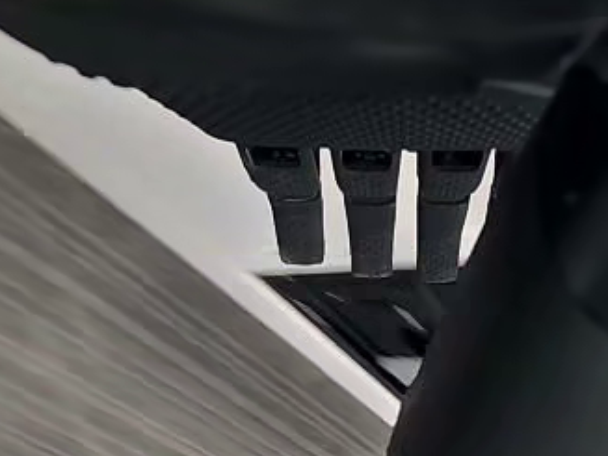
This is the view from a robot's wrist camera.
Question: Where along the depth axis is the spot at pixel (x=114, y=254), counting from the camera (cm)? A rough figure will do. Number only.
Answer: 67

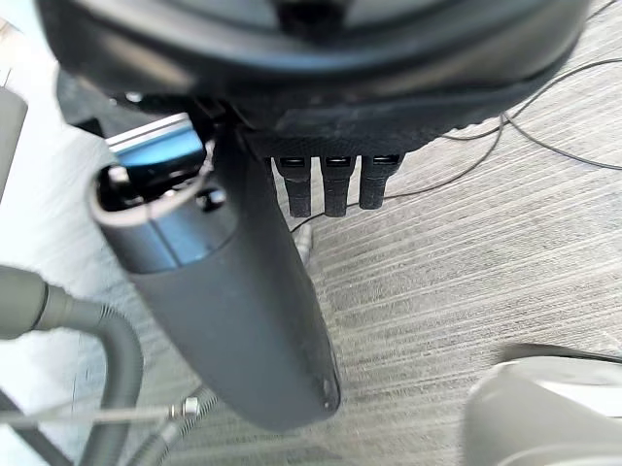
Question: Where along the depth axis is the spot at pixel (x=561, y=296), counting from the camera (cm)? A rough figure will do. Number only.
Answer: 51

